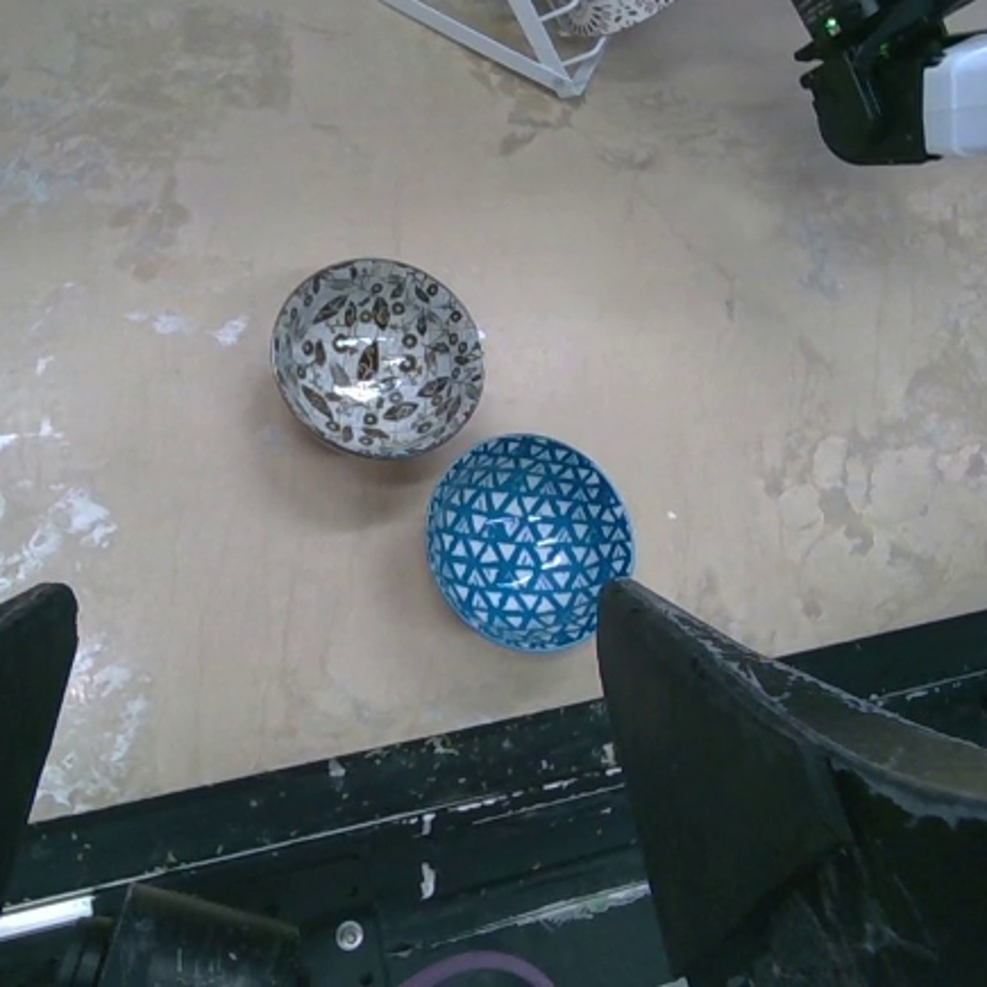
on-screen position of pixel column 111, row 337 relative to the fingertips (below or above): above
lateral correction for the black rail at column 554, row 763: right
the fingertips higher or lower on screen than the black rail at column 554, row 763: higher
